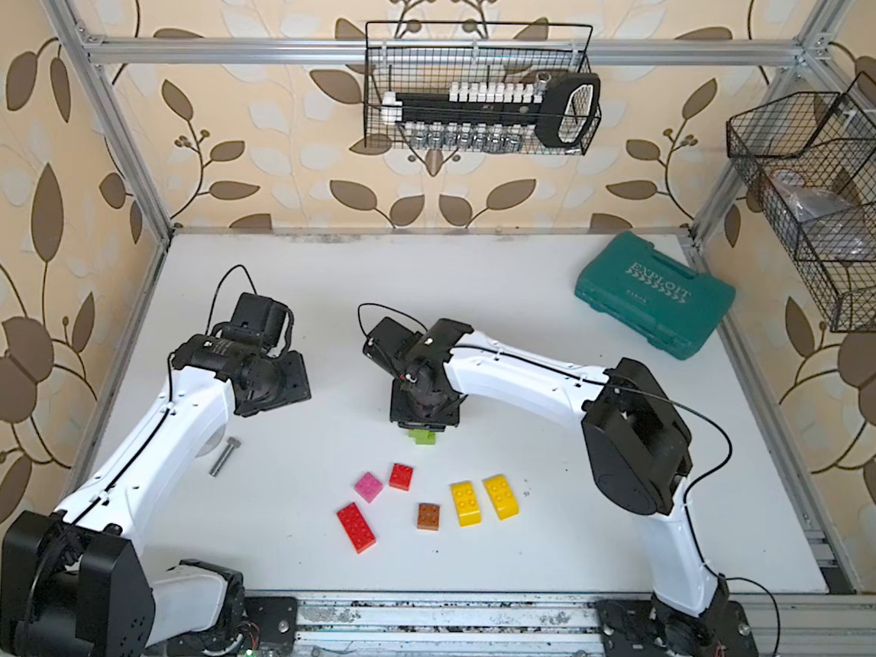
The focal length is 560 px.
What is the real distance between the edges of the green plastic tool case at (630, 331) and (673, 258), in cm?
19.1
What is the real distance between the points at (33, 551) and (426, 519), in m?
0.548
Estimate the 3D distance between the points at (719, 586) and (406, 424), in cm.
42.1
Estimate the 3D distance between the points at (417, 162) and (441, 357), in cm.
58.4
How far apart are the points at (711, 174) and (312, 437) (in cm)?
105.7
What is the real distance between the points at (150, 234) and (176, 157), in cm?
20.7
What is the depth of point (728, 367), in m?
1.021
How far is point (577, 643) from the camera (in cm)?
74.7
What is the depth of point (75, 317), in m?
0.958
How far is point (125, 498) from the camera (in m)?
0.443
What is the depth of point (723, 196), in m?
1.159
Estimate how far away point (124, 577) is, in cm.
40.9
